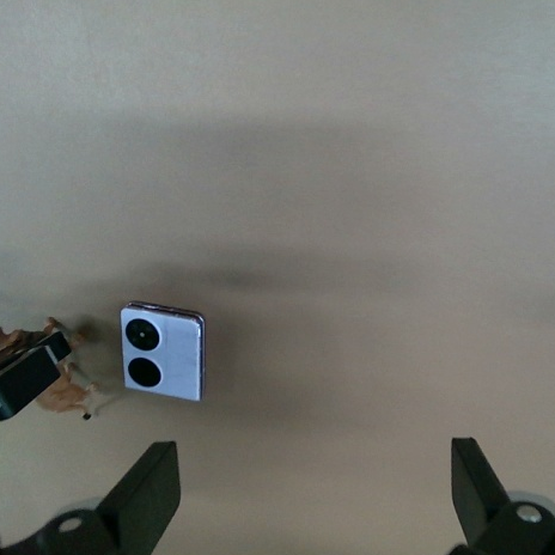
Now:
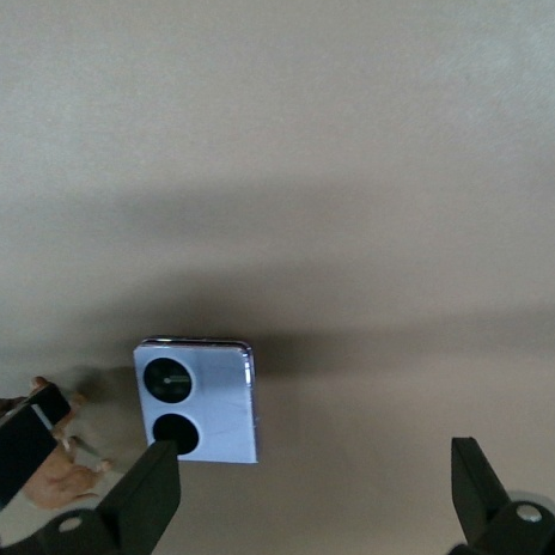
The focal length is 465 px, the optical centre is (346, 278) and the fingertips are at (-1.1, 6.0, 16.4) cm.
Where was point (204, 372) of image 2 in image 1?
[168, 333]
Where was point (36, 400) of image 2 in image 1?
[48, 342]
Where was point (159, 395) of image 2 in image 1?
[136, 343]
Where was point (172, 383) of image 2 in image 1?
[146, 336]
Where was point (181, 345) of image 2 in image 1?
[154, 311]
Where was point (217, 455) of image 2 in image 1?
[171, 391]
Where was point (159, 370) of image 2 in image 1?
[137, 326]
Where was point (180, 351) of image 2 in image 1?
[153, 315]
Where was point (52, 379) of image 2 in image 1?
[60, 320]
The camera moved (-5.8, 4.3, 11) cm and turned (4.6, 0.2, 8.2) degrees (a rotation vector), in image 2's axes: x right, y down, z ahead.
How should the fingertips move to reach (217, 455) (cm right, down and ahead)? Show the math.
Match in image 1: (171, 391)
Lens distortion: small
Corrected for the turn = (171, 391) rotated by (-4.6, -0.2, -8.2) degrees = (186, 456)
Parallax in x = 186 − 217 = -31 px
Pixels from centre = 186 − 346 = -160 px
Depth = (focal length × move right − pixels from centre × move ahead) ÷ parallax = (465 × (-5.8) − (-160) × 11) ÷ (-31) = (-2697 − (-1760)) ÷ (-31) = -937 ÷ (-31) = 30.2 cm
Right of the camera = (x − centre x) × depth ÷ focal length = (217 − 346) × 30.2 ÷ 465 = -8.4 cm
Down from the camera = (y − centre y) × depth ÷ focal length = (455 − 278) × 30.2 ÷ 465 = 11.5 cm
Offset = (right, down, depth) − fingertips = (-8.4, 11.5, 30.2) − (-1.1, 6.0, 16.4) = (-7.3, 5.5, 13.8) cm
Would closing now pinch that exact spot? no
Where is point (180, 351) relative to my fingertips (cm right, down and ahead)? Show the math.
Match in image 1: (153, 315)
Lens distortion: small
Corrected for the turn = (153, 315) rotated by (-4.6, -0.2, -8.2) degrees = (159, 381)
Parallax in y = 381 − 351 = 30 px
Pixels from centre = 381 − 278 = 103 px
Depth = (focal length × move down − pixels from centre × move ahead) ÷ parallax = (465 × 4.3 − 103 × 11) ÷ 30 = (1999.5 − 1133) ÷ 30 = 866.5 ÷ 30 = 28.9 cm
Right of the camera = (x − centre x) × depth ÷ focal length = (180 − 346) × 28.9 ÷ 465 = -10.3 cm
Down from the camera = (y − centre y) × depth ÷ focal length = (351 − 278) × 28.9 ÷ 465 = 4.5 cm
Offset = (right, down, depth) − fingertips = (-10.3, 4.5, 28.9) − (-1.1, 6.0, 16.4) = (-9.2, -1.5, 12.5) cm
Would closing now pinch that exact spot? no
